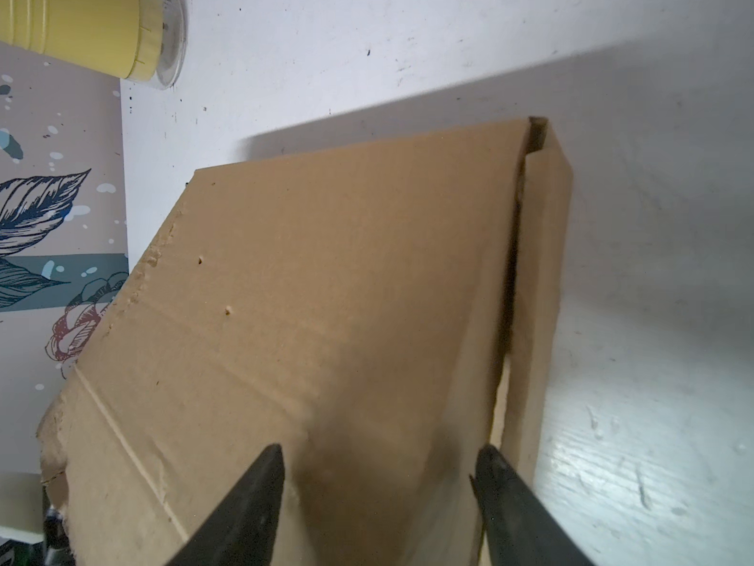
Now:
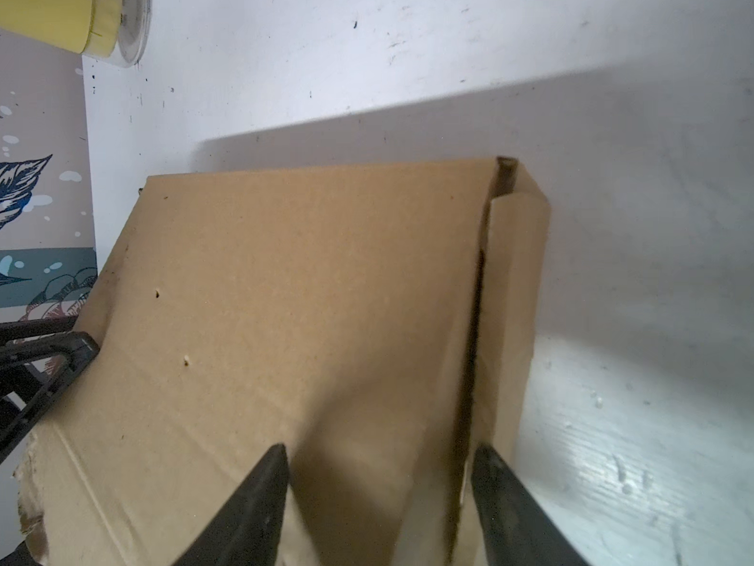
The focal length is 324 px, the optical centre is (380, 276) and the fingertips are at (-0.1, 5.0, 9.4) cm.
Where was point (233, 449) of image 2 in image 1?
[275, 374]
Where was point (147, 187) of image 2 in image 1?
[194, 179]
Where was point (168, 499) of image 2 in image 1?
[204, 428]
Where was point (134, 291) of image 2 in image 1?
[176, 262]
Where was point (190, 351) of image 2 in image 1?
[232, 302]
